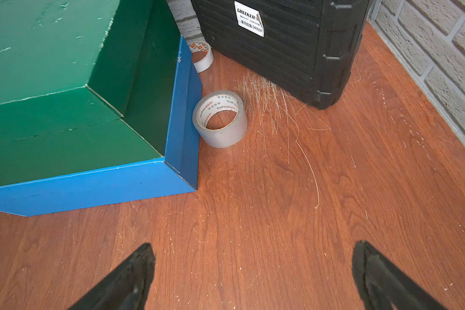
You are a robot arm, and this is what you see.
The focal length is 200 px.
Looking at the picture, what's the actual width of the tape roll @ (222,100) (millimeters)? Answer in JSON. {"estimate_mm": 92}
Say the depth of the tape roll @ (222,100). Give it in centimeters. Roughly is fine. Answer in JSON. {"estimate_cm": 41}
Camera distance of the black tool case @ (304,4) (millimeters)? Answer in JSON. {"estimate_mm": 254}
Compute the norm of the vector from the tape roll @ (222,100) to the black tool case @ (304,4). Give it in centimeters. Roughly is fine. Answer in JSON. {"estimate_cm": 22}
